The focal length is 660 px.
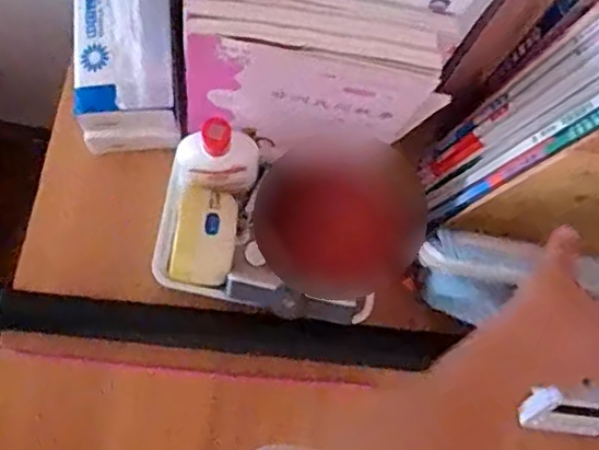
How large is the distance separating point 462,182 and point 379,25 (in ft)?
0.678

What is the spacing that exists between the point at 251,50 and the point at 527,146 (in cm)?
23.5

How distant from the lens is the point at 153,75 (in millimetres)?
543

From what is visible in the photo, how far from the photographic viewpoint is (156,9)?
55.5 centimetres

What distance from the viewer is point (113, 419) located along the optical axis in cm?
59.8

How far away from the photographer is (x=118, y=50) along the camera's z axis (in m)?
0.543

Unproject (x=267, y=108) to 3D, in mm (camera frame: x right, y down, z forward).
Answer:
(-27, -95, 534)

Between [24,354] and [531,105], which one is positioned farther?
[24,354]

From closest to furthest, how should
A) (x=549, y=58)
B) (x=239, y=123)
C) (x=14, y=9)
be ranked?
(x=549, y=58)
(x=239, y=123)
(x=14, y=9)

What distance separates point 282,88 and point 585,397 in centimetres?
36.3

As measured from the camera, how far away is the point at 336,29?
17.20 inches

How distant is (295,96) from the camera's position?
49.8 cm

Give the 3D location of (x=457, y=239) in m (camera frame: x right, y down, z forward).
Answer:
(0.125, 0.010, 0.552)

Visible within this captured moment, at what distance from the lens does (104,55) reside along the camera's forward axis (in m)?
0.543

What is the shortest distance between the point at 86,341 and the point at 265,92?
0.283 metres

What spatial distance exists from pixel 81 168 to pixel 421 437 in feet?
1.354

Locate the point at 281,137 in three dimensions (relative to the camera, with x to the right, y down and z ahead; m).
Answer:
(-0.017, -0.080, 0.597)

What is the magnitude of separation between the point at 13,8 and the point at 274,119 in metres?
0.468

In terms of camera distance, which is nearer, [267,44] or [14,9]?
[267,44]

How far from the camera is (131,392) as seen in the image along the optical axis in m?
0.602

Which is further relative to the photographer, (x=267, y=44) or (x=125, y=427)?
(x=125, y=427)

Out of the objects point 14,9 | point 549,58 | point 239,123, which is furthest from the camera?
point 14,9

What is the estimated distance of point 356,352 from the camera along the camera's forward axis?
619 millimetres
